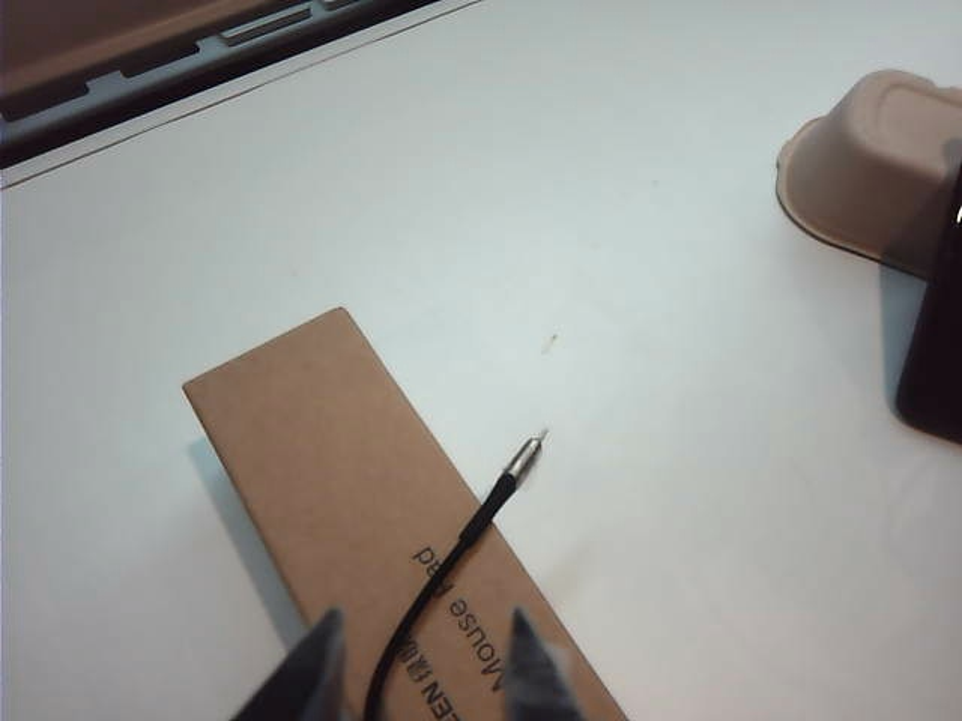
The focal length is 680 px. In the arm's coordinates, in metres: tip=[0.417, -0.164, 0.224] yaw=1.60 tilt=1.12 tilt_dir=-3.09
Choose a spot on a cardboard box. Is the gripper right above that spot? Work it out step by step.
Cardboard box: at (349, 487)
Where the gripper would land: below the picture
Gap right in the picture ≈ -0.043 m
Gap up in the picture ≈ 0.072 m
Picture right, in the arm's axes = (cos(yaw), sin(yaw)) = (cos(1.60), sin(1.60)) = (-0.029, 1.000)
Picture up, in the arm's axes = (-sin(yaw), cos(yaw)) = (-1.000, -0.029)
Move = gap right × picture right + gap up × picture up = -0.043 × (-0.029, 1.000) + 0.072 × (-1.000, -0.029) = (-0.071, -0.045) m
Target = tip + move = (0.417, -0.164) + (-0.071, -0.045) = (0.346, -0.209) m
Length of the move = √((-0.071)² + (-0.045)²) = 0.084 m
Lined up (within 0.02 m)? 0.084 ≥ 0.02, so no
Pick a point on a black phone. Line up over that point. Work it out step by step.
Black phone: at (929, 383)
Where the gripper would land: below the picture
Gap right in the picture ≈ 0.201 m
Gap up in the picture ≈ 0.151 m
Picture right, in the arm's axes = (cos(yaw), sin(yaw)) = (cos(1.60), sin(1.60)) = (-0.029, 1.000)
Picture up, in the arm's axes = (-sin(yaw), cos(yaw)) = (-1.000, -0.029)
Move = gap right × picture right + gap up × picture up = 0.201 × (-0.029, 1.000) + 0.151 × (-1.000, -0.029) = (-0.157, 0.197) m
Target = tip + move = (0.417, -0.164) + (-0.157, 0.197) = (0.260, 0.033) m
Length of the move = √((-0.157)² + 0.197²) = 0.252 m
Lined up to begin with (within 0.02 m)? 0.252 ≥ 0.02, so no
